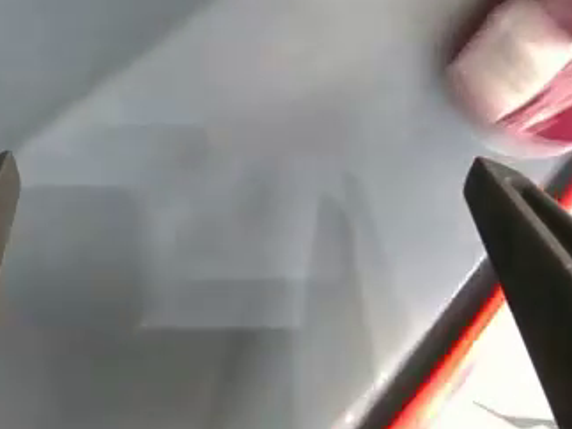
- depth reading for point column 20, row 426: 16.1 cm
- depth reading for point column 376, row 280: 19.5 cm
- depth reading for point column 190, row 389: 17.3 cm
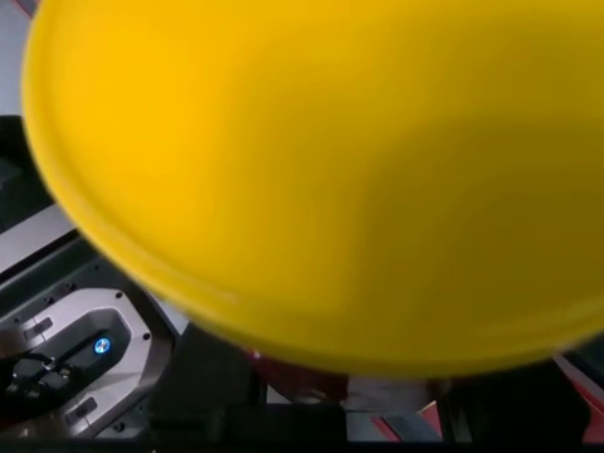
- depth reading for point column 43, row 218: 47.2 cm
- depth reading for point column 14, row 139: 53.2 cm
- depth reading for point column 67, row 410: 37.5 cm
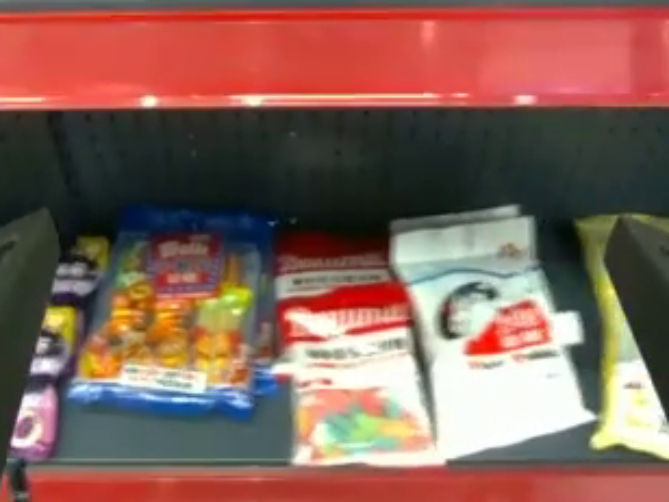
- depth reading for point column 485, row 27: 30.8 cm
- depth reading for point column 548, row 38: 31.0 cm
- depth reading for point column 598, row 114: 71.8 cm
